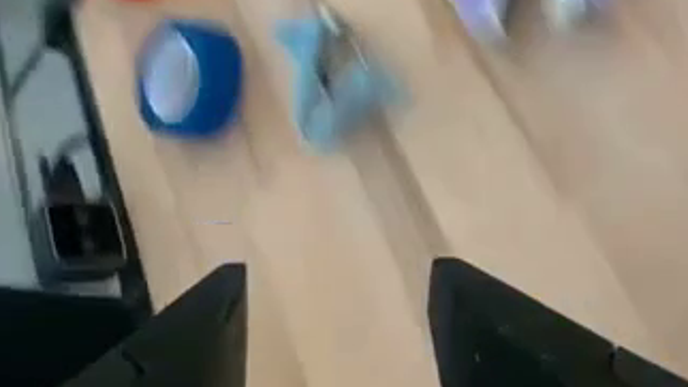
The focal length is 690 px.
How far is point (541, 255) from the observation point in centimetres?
24.0

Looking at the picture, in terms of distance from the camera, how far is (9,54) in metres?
2.504

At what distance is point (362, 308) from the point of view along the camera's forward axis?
0.287 m

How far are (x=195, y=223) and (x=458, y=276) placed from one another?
0.919 feet

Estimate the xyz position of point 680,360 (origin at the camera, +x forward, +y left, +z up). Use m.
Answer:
(0.211, -0.096, -0.048)

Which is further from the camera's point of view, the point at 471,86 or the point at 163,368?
the point at 471,86

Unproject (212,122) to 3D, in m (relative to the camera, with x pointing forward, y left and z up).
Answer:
(0.340, 0.066, 0.035)

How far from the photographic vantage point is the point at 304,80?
290mm

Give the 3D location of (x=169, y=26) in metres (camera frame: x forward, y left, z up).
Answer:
(0.345, 0.090, 0.085)

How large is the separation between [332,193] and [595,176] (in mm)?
111

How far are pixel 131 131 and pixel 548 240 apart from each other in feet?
0.870

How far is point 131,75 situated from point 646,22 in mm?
295

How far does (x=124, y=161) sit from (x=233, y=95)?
10.9 centimetres

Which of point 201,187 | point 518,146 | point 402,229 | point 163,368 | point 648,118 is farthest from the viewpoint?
point 201,187

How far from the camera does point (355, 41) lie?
0.289 metres

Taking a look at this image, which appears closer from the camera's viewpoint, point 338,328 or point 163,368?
point 163,368

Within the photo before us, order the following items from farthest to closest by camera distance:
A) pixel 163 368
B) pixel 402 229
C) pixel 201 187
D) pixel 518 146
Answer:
1. pixel 201 187
2. pixel 402 229
3. pixel 518 146
4. pixel 163 368

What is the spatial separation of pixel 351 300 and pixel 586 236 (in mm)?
100

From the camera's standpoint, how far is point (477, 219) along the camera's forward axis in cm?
25.6

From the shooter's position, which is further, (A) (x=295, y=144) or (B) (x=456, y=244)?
(A) (x=295, y=144)

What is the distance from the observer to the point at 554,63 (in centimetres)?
24.0

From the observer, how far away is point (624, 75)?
22.5cm

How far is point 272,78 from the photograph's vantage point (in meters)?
0.330
